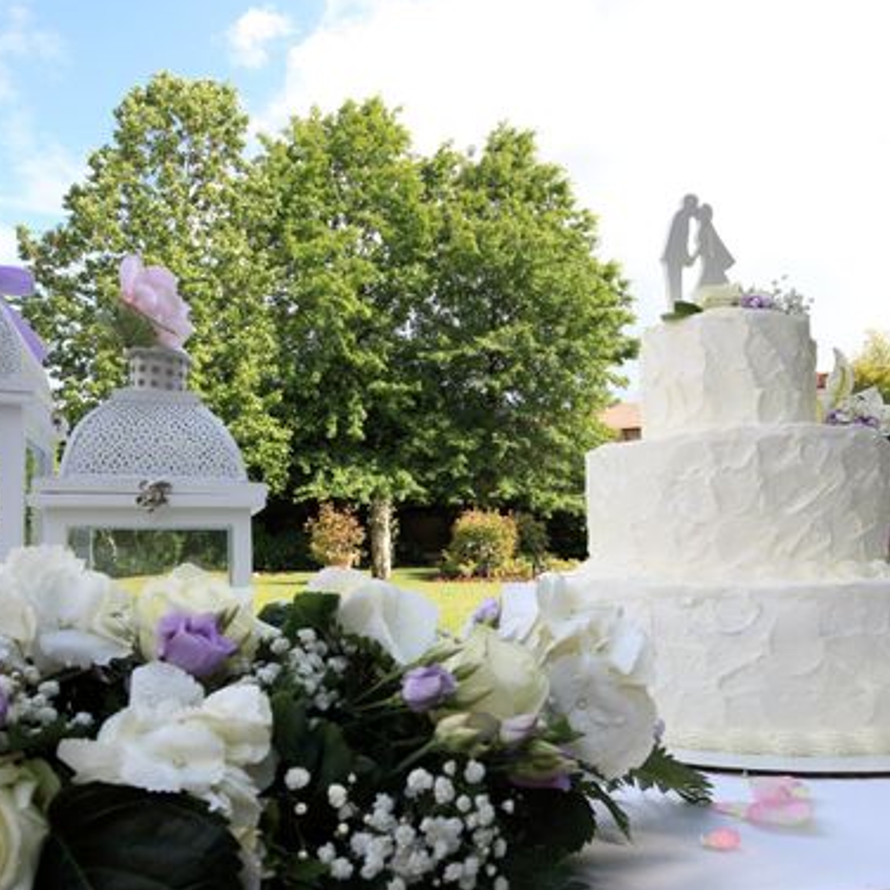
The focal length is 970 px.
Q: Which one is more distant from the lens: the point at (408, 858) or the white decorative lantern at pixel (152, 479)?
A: The white decorative lantern at pixel (152, 479) sits farther back.
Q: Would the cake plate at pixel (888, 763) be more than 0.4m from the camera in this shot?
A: Yes
